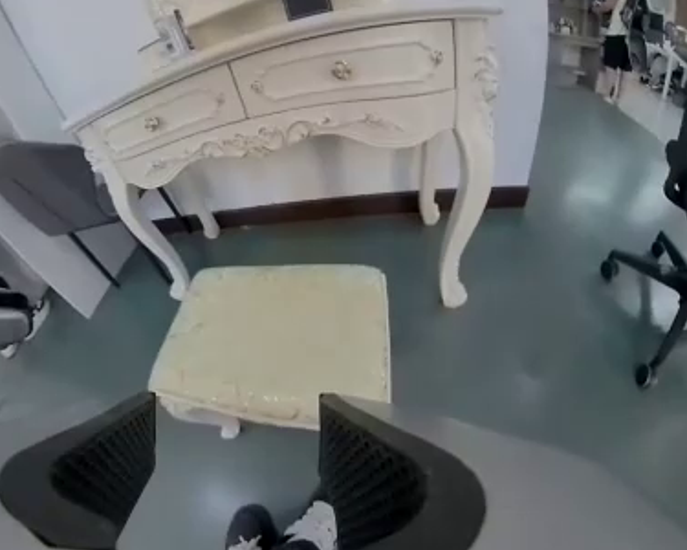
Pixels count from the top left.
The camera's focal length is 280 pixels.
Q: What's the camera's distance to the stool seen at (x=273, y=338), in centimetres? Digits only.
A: 37.5
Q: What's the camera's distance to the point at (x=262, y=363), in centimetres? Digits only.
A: 34.9
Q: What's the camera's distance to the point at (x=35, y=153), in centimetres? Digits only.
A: 37.8
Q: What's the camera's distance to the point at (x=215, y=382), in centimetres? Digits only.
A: 33.1
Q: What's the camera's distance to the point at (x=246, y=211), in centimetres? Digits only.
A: 116.3
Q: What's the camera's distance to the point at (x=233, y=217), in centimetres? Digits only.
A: 118.2
